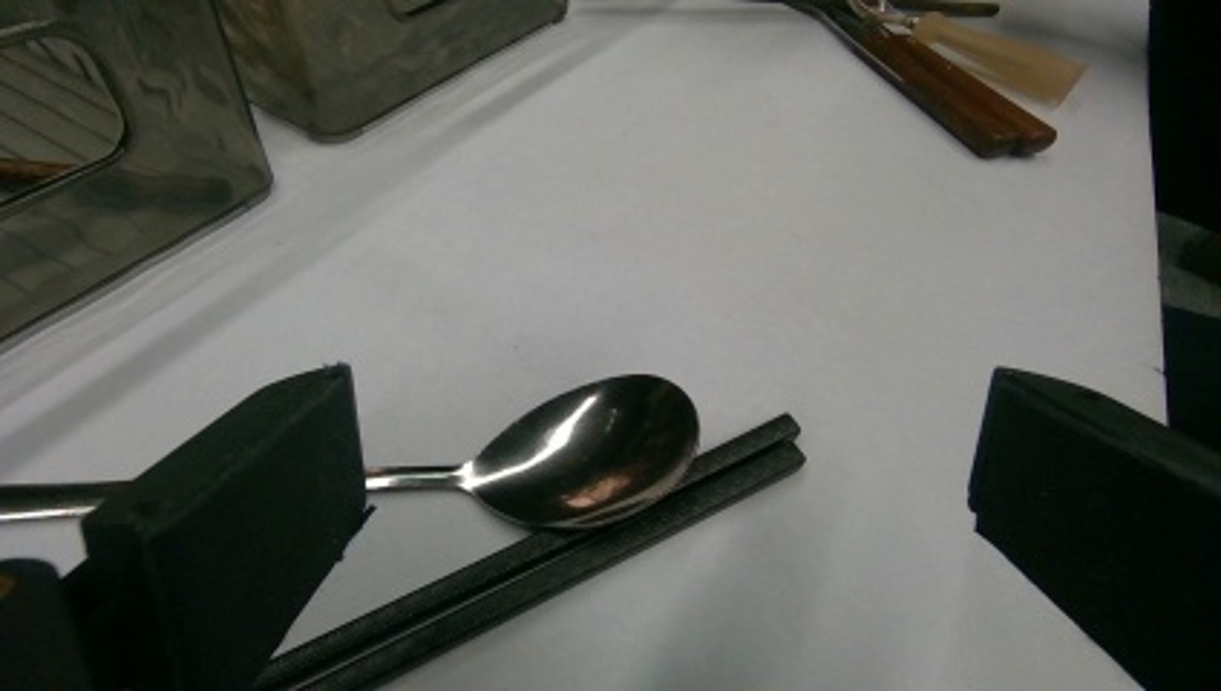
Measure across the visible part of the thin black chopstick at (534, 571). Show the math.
Physical size: about 1.2 cm
Edges: (521, 543), (547, 598)
Apparent size = sqrt((547 - 521)^2 + (598 - 543)^2) = 61 px
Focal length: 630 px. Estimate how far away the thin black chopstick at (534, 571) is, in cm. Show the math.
Depth = focal length * physical size / apparent size = 630 * 1.2 / 61 = 12.4 cm
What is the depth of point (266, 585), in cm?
6.3
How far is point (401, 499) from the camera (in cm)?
13.8
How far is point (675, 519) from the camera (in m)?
0.139
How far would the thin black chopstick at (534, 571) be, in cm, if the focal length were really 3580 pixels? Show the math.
Depth = focal length * physical size / apparent size = 3580 * 1.2 / 61 = 70.4 cm
